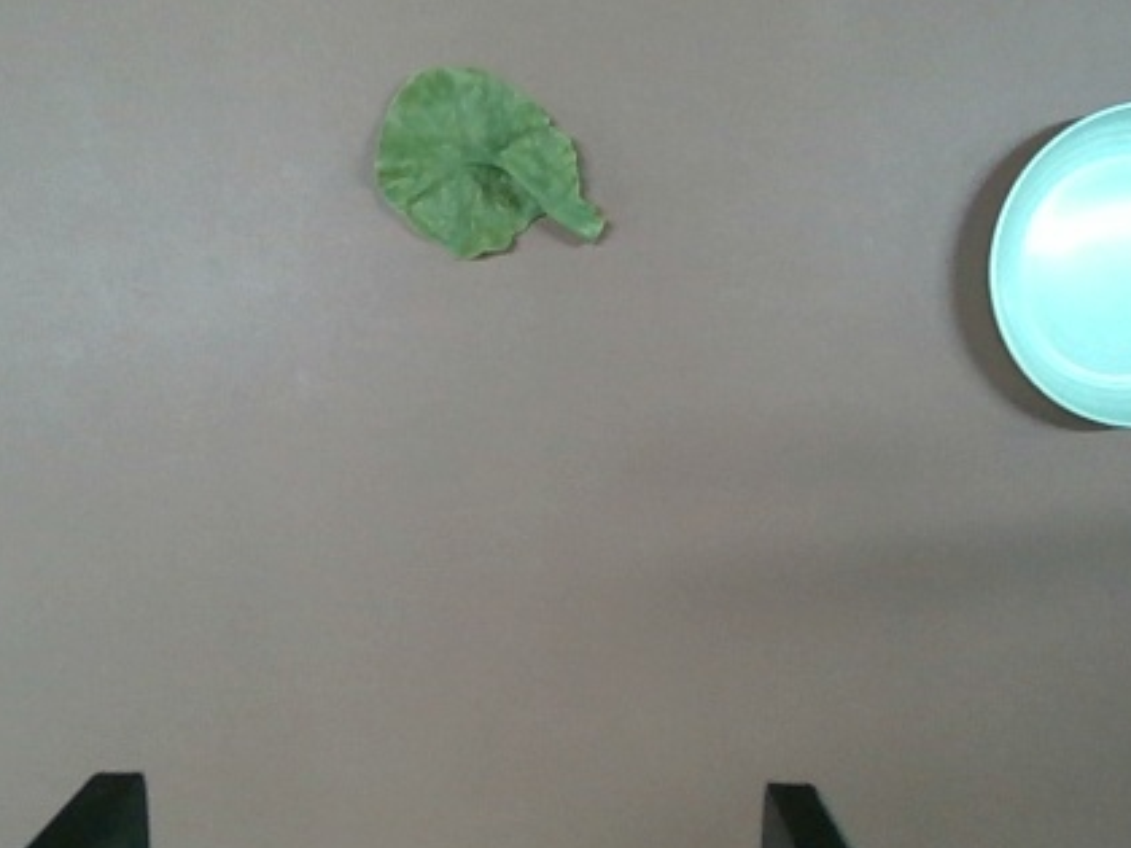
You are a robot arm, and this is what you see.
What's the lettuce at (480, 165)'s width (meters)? about 0.123 m
